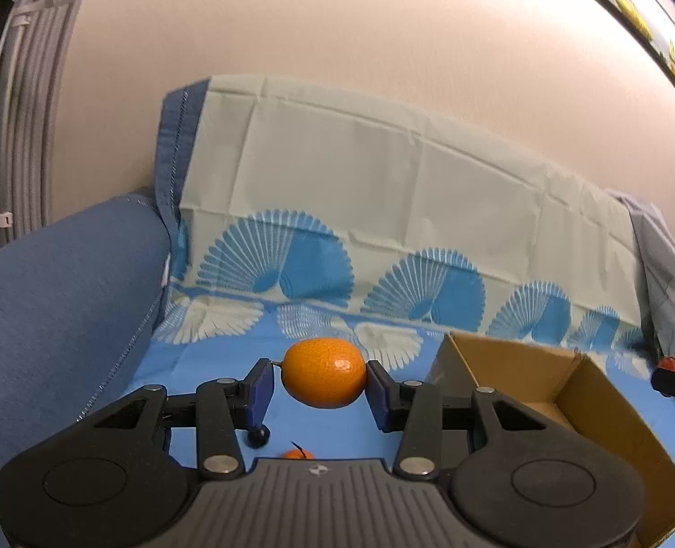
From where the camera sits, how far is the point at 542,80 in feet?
2.26

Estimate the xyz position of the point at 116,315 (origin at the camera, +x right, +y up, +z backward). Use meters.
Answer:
(-0.252, -0.045, -0.321)

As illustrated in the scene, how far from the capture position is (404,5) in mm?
602

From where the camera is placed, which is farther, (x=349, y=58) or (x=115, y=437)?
(x=349, y=58)

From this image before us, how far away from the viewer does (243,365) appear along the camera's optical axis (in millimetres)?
430

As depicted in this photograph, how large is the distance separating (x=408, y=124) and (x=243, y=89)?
1.012 ft

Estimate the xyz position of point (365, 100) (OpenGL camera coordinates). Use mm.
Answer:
(54, 318, -554)

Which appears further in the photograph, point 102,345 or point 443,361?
point 443,361

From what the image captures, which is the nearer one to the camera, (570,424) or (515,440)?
(515,440)

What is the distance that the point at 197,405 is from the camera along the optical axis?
0.08 metres

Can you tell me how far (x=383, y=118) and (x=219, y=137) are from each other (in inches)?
11.57

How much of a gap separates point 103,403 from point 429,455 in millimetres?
373

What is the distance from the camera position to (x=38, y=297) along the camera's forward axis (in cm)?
20.7

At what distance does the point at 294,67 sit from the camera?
24.80 inches

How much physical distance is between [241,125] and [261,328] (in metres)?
0.35

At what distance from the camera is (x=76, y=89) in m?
0.55

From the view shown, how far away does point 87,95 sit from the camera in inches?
22.40

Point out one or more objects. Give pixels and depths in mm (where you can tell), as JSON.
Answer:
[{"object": "orange stemmed fruit", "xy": [298, 453]}, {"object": "small dark round fruit", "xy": [258, 436]}, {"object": "blue sofa seat", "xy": [52, 309], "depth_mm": 215}, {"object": "oval orange kumquat-like fruit", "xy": [324, 373], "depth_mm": 135}]
